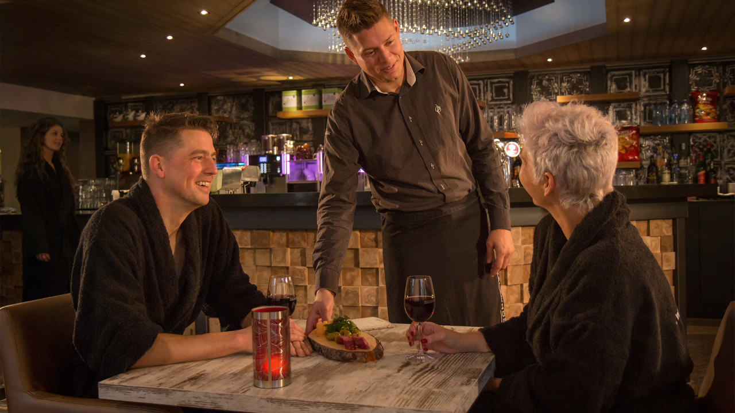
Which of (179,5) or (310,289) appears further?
(179,5)

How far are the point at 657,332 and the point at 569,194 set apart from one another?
1.21 feet

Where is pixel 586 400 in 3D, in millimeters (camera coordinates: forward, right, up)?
(1147, 424, -376)

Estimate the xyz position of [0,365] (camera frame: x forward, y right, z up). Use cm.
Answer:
(154, -95, -41)

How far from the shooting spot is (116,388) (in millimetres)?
1219

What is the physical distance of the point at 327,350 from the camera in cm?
137

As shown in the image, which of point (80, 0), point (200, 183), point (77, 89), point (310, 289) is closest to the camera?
point (200, 183)

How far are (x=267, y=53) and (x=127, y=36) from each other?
1486mm

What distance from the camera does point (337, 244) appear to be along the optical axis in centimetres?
197

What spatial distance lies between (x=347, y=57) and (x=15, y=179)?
3.70 m

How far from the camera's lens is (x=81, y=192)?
216 inches

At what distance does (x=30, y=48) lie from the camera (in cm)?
623

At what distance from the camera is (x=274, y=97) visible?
8.41 m

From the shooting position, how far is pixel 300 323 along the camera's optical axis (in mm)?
1847

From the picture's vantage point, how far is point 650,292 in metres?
1.19

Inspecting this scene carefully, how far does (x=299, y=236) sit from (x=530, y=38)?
4626 mm

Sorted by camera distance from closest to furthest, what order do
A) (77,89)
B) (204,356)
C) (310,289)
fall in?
(204,356)
(310,289)
(77,89)

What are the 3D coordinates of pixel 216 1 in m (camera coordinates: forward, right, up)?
(4.93, -1.25, 1.71)

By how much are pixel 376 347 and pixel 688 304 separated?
518 centimetres

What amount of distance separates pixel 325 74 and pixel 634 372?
6806 mm

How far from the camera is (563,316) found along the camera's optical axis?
3.95 feet

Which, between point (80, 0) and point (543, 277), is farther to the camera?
point (80, 0)

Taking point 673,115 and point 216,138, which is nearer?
point 216,138
